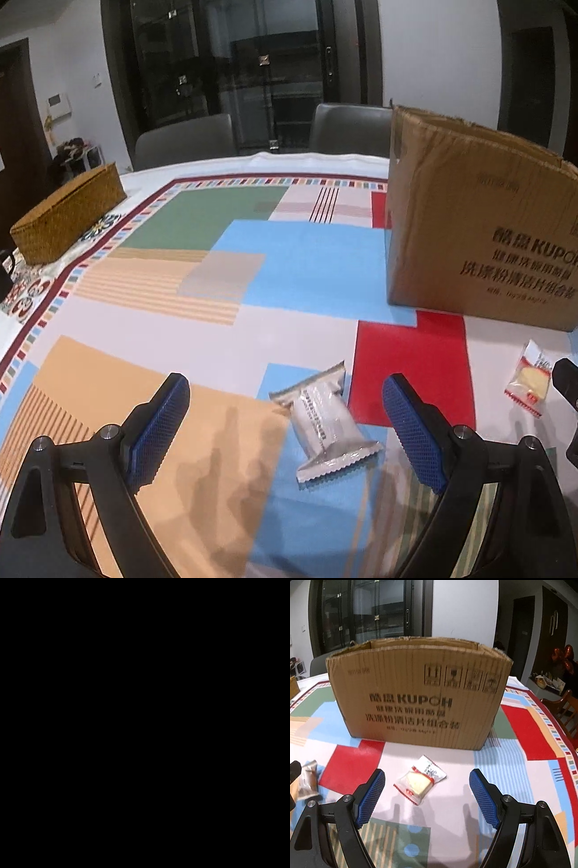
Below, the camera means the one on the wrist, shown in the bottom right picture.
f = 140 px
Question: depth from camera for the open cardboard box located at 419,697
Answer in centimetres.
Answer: about 15.4 cm

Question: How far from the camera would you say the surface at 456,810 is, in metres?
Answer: about 0.142 m

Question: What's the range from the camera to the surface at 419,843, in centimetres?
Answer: about 10.8 cm

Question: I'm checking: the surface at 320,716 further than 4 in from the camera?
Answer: yes

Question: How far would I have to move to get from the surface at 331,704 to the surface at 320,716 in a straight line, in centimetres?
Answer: about 5.5 cm

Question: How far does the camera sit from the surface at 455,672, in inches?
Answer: about 5.1 in

